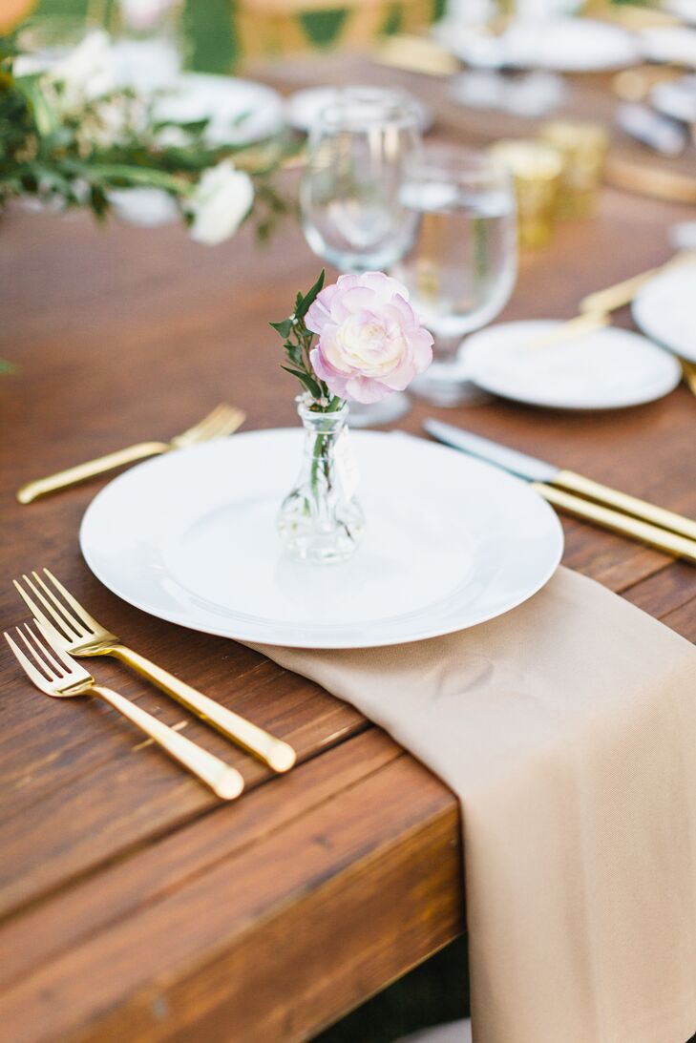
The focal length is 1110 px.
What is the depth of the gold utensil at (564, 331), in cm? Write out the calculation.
Opposite edges: (521, 348), (607, 314)
Actual size: about 8.8 cm
Size in the image = sqrt((607 - 521)^2 + (348 - 314)^2) = 92 px
Depth = focal length * actual size / size in the image = 1110 * 8.8 / 92 = 106.2 cm
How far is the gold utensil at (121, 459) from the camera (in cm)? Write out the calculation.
Opposite edges: (20, 504), (244, 412)
Actual size: about 18.3 cm
Size in the image = sqrt((244 - 20)^2 + (504 - 412)^2) = 242 px
Depth = focal length * actual size / size in the image = 1110 * 18.3 / 242 = 83.9 cm
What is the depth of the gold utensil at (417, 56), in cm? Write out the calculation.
Opposite edges: (379, 47), (458, 63)
Actual size: about 15.3 cm
Size in the image = sqrt((458 - 379)^2 + (63 - 47)^2) = 81 px
Depth = focal length * actual size / size in the image = 1110 * 15.3 / 81 = 209.7 cm
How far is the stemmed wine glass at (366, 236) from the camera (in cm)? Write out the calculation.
Opposite edges: (370, 87), (355, 426)
Actual size: about 30.6 cm
Size in the image = sqrt((370 - 355)^2 + (426 - 87)^2) = 339 px
Depth = focal length * actual size / size in the image = 1110 * 30.6 / 339 = 100.2 cm
